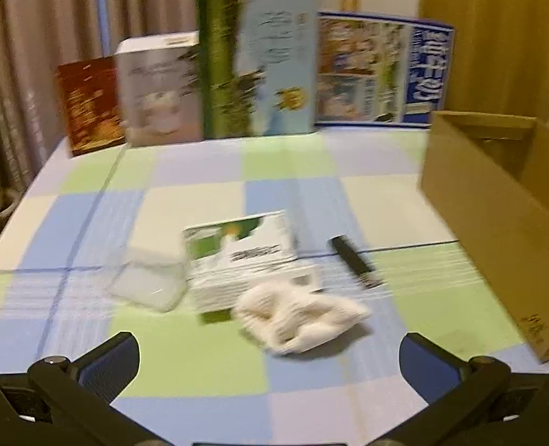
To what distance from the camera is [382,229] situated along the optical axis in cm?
51.2

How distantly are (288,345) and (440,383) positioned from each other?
0.243 metres

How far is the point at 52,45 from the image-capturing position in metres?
1.319

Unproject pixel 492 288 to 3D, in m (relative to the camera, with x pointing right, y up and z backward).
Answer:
(0.256, -0.075, -0.417)

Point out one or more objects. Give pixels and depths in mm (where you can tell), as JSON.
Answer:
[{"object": "curtains", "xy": [13, 7], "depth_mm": 1148}, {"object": "crumpled white cloth", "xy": [299, 315], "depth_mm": 330}, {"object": "clear plastic case", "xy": [144, 280]}]

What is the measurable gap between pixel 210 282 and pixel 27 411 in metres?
0.308

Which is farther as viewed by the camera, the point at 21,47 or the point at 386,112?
the point at 21,47

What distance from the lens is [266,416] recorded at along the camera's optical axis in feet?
0.981

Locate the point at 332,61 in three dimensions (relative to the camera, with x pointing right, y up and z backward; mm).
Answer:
(108, 302, -701)

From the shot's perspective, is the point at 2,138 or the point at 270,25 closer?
the point at 270,25

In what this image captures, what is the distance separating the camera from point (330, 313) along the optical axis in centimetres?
33.2

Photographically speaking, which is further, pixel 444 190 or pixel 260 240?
pixel 444 190

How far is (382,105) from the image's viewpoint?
2.481 feet

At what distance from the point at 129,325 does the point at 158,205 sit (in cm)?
21.3

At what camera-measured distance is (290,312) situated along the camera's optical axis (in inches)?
12.92

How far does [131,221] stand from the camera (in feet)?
1.682

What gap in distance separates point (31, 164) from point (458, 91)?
1.650m

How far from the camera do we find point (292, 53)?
642 mm
